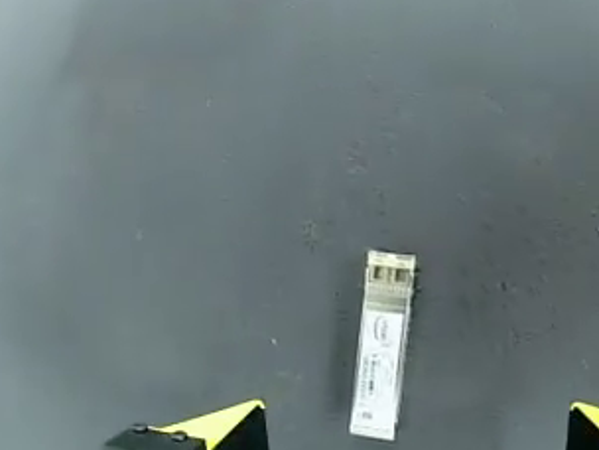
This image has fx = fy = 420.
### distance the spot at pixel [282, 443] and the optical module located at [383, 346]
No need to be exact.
2 inches

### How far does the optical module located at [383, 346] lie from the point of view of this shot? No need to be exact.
4 inches

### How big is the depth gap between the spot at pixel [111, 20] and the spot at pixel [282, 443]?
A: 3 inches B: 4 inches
A

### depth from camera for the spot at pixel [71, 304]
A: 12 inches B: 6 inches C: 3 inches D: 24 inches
B

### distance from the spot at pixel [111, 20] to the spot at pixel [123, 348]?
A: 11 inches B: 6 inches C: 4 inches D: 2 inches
B

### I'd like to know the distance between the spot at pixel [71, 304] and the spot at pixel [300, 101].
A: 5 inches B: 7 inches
A

